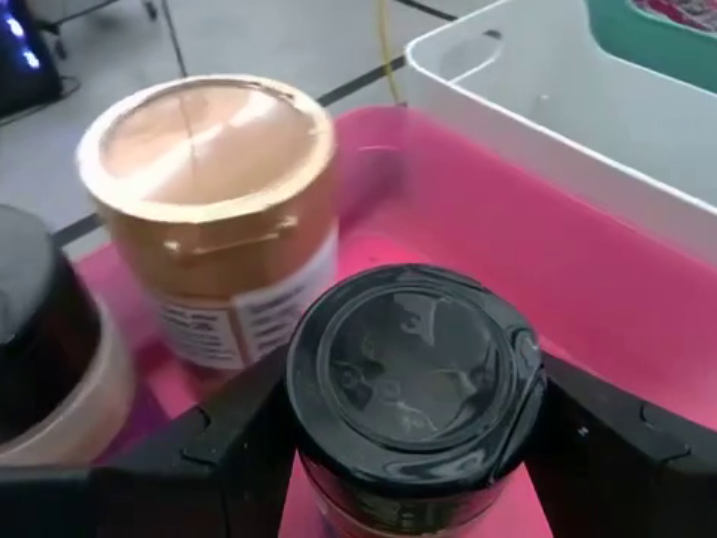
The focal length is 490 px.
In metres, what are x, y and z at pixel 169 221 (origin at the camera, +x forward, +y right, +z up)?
(0.094, -0.037, 0.009)

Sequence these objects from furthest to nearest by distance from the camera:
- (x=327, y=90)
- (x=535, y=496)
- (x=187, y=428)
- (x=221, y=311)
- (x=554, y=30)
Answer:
(x=327, y=90) > (x=554, y=30) > (x=535, y=496) > (x=221, y=311) > (x=187, y=428)

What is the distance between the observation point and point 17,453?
8.7 centimetres

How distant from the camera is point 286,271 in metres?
0.114

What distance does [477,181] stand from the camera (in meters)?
0.200

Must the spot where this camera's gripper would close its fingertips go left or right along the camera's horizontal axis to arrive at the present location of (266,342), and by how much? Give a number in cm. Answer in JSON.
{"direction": "left", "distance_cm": 3.3}

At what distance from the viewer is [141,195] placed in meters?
0.097

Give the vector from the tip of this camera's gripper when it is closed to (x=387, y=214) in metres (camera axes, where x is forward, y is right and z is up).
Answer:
(0.139, 0.006, 0.048)

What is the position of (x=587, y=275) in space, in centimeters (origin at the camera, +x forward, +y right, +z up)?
(18.5, 8.7, -0.3)

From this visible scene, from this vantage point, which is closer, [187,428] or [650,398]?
[187,428]

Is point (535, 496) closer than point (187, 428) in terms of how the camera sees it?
No

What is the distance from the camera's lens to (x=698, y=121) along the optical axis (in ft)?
0.834

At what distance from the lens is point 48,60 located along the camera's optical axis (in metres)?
1.849

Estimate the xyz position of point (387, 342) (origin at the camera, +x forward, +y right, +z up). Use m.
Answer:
(0.085, 0.005, -0.013)

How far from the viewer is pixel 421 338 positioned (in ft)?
0.278

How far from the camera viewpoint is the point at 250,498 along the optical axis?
0.229ft

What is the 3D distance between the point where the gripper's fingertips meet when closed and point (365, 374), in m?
0.029

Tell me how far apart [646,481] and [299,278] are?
0.082m

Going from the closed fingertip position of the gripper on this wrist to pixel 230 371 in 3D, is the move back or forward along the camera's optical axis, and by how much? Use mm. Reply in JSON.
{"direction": "forward", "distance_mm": 26}

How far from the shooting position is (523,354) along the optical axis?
8.3 cm

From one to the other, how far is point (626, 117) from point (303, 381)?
27.6cm

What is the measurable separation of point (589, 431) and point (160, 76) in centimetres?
230.3

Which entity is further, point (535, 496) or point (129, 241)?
point (535, 496)

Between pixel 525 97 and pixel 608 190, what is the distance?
162 millimetres

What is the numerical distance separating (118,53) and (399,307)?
2.544 metres

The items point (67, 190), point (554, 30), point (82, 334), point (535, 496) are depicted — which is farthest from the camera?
point (67, 190)

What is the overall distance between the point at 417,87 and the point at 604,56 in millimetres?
139
